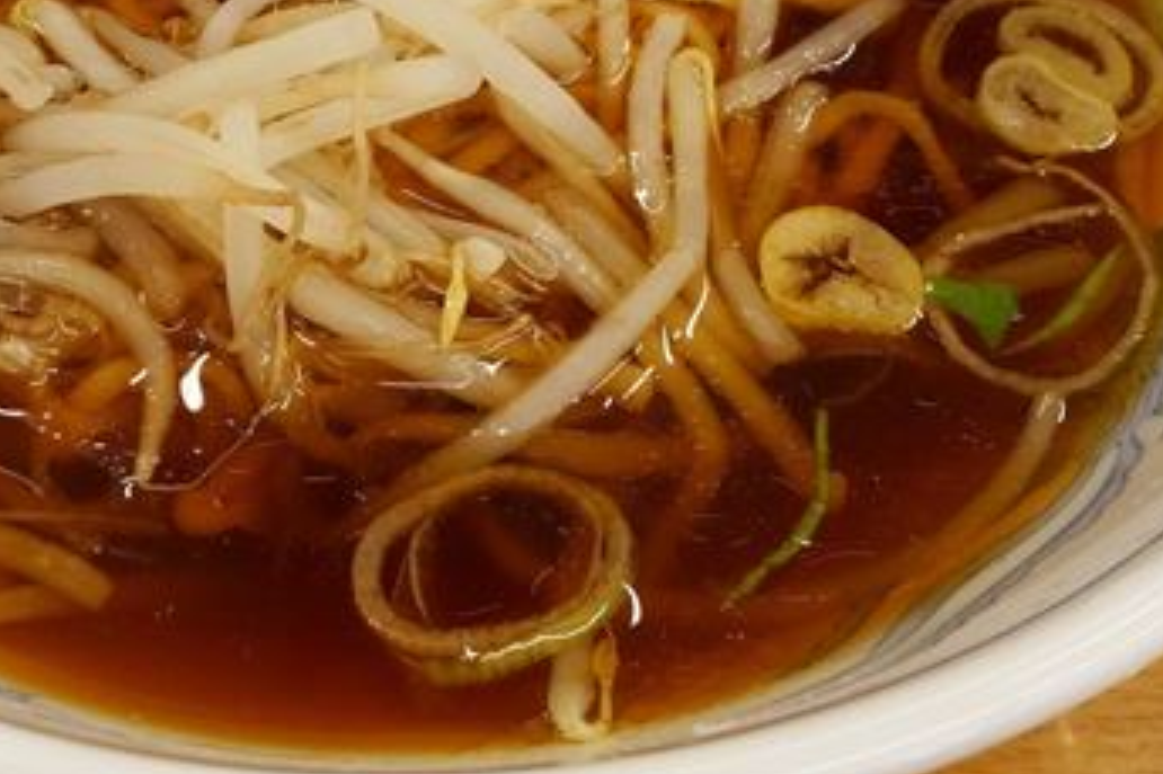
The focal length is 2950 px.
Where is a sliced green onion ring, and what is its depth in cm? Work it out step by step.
Position in the image: (508, 633)
Edges: (356, 606), (630, 549)
Size in pixels = sqrt((630 - 356)^2 + (606 - 549)^2) = 280 px
Physical size ≈ 2.3 cm
Depth = focal length * physical size / size in pixels = 2950 * 2.3 / 280 = 24.2 cm
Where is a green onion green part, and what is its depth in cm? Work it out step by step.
Position in the image: (802, 525)
Edges: (735, 606), (823, 407)
Size in pixels = sqrt((823 - 735)^2 + (606 - 407)^2) = 218 px
Physical size ≈ 1.9 cm
Depth = focal length * physical size / size in pixels = 2950 * 1.9 / 218 = 25.7 cm
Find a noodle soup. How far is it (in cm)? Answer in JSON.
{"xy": [383, 133], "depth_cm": 27.1}
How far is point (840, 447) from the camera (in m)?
0.258
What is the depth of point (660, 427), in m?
0.259
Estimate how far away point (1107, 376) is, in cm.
25.4
